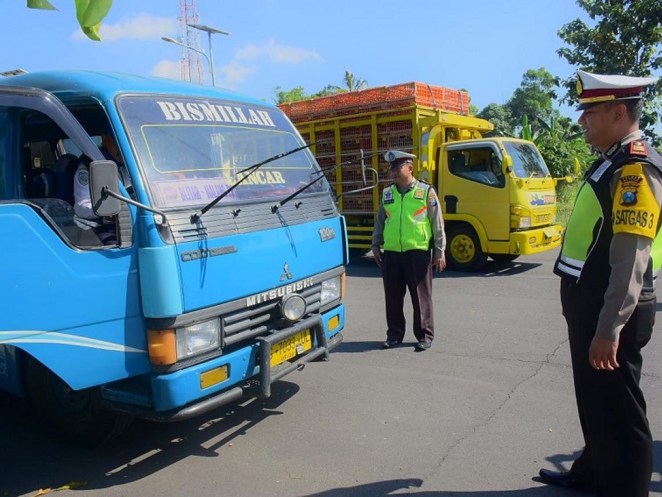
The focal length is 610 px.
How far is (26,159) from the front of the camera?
391 cm

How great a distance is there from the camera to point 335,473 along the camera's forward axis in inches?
139

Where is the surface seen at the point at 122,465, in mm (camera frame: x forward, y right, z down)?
(3738, -1272, 1319)

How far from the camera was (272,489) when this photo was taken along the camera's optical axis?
11.1 ft

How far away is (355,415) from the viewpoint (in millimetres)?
4365

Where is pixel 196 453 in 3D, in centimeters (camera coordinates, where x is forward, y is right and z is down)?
(388, -85, 129)

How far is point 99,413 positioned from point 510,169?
7709 millimetres

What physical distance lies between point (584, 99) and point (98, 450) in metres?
3.47

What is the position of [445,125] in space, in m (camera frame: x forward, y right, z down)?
(10.55, 1.96, -2.10)

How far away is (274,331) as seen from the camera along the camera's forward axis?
13.0ft

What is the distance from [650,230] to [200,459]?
9.27 ft

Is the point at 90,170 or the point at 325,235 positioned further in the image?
the point at 325,235

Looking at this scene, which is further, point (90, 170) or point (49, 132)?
point (49, 132)

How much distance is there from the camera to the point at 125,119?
3.56 meters

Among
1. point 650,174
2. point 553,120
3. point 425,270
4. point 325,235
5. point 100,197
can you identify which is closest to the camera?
point 650,174

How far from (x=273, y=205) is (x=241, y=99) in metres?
0.99

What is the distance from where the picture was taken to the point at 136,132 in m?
3.58

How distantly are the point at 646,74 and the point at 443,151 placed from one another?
22.3ft

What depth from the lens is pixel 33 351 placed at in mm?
2926

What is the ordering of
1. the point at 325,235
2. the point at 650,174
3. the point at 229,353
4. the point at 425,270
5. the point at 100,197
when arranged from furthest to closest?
1. the point at 425,270
2. the point at 325,235
3. the point at 229,353
4. the point at 100,197
5. the point at 650,174

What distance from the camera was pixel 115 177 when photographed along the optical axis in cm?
309

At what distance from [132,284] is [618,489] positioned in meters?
2.58

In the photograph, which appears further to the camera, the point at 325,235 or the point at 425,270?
the point at 425,270
